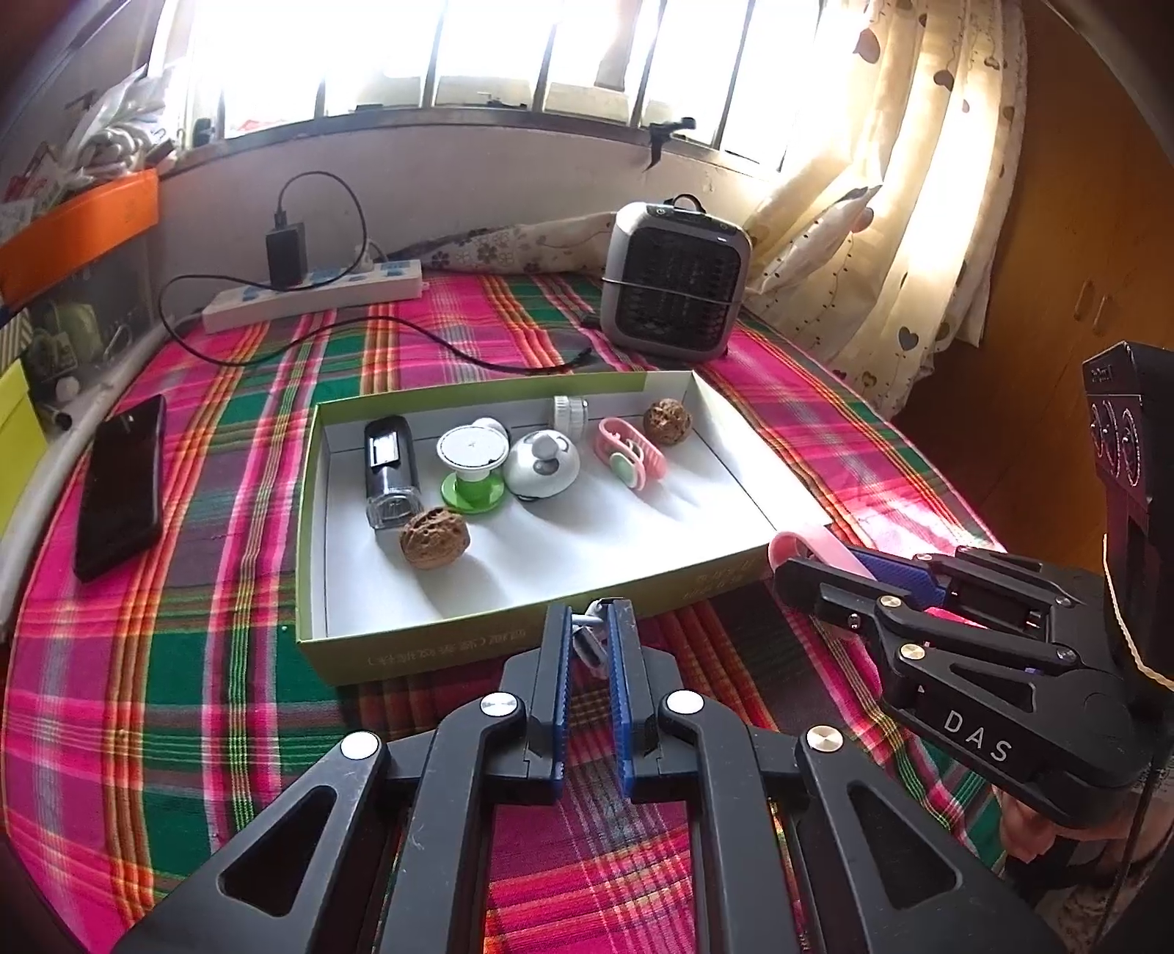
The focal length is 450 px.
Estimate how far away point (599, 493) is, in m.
0.24
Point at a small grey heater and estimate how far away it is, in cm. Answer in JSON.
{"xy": [674, 276], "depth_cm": 33.1}
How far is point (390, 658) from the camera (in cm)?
13.9
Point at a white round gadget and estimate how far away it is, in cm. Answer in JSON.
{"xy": [540, 468], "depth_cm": 22.3}
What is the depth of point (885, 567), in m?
0.14
